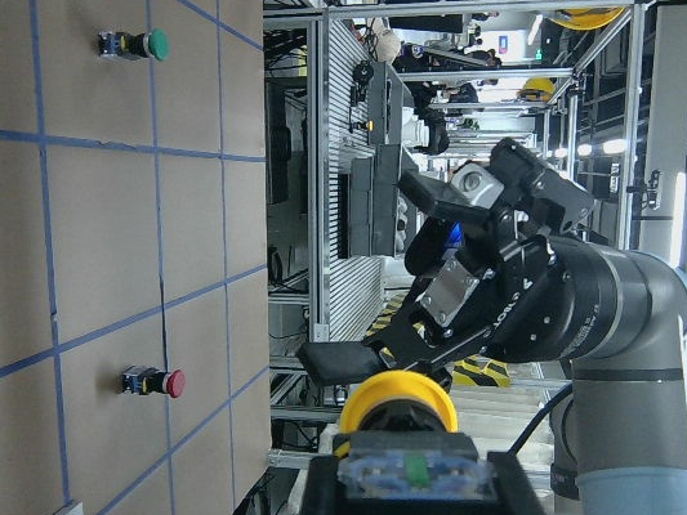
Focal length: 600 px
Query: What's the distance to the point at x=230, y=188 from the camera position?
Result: Approx. 46.5 inches.
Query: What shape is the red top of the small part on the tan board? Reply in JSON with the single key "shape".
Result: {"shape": "round"}
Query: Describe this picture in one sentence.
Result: A sideways view of a workshop shows a tan surface marked with blue lines, with a green-topped and a red-topped part on it, next to a robotic arm and metal framing.
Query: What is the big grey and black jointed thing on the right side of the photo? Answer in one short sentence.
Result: It is a robot arm with a gripper on its end.
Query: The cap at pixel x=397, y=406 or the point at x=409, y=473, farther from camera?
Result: The cap at pixel x=397, y=406.
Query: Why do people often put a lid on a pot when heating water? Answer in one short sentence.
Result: A lid keeps the heat in so the water boils faster.
